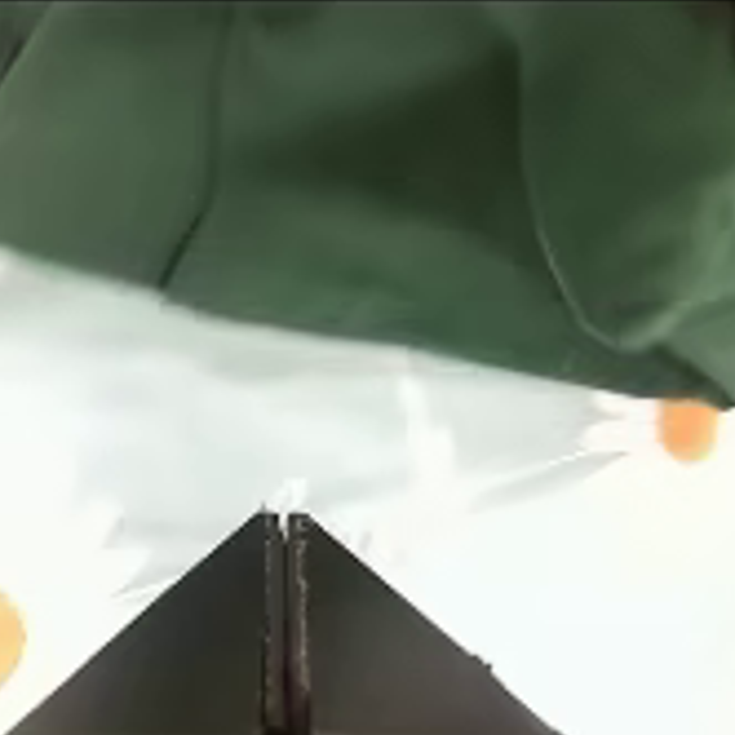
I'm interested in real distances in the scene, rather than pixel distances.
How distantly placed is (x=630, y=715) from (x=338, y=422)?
0.634 ft

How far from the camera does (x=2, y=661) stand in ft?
1.040

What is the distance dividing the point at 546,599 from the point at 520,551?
0.98 inches

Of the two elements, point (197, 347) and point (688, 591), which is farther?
point (688, 591)

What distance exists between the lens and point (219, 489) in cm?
35.6

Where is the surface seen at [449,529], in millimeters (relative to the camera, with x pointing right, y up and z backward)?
(31, -62, -407)

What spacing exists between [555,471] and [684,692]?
0.412ft

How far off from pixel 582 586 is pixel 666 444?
0.244 feet

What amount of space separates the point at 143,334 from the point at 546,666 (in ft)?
0.704

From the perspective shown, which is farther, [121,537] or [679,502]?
[679,502]

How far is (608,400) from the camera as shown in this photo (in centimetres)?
45.0

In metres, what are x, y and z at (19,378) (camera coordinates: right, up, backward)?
(-0.107, -0.003, -0.321)

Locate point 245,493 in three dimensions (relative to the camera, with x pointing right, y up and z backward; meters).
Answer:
(-0.042, -0.043, -0.361)

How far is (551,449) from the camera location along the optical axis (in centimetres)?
43.4

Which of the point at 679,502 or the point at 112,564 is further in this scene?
the point at 679,502

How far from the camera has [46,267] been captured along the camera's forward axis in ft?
1.069

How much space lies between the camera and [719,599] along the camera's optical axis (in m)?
0.485

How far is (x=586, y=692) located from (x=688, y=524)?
0.089 metres

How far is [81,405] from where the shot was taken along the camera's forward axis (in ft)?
1.087

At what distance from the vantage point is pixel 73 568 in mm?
329

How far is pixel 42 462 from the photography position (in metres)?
0.324
